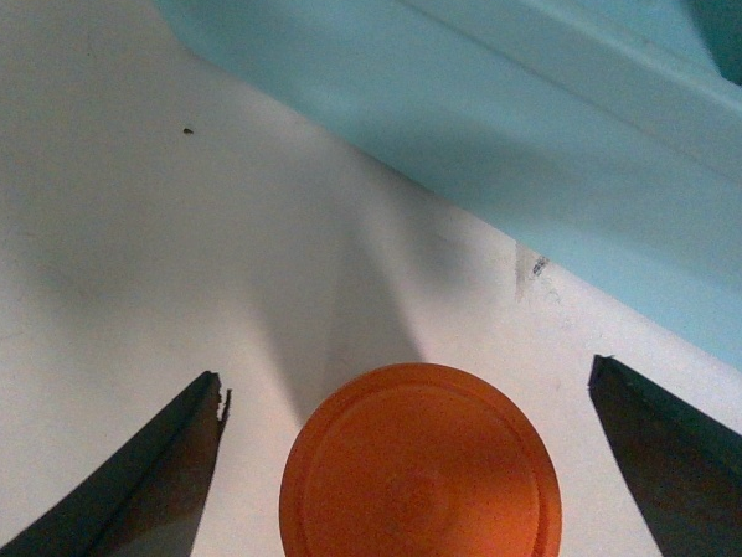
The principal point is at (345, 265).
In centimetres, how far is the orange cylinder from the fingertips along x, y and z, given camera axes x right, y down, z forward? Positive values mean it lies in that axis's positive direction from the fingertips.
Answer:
0.5, 1.1, -1.7
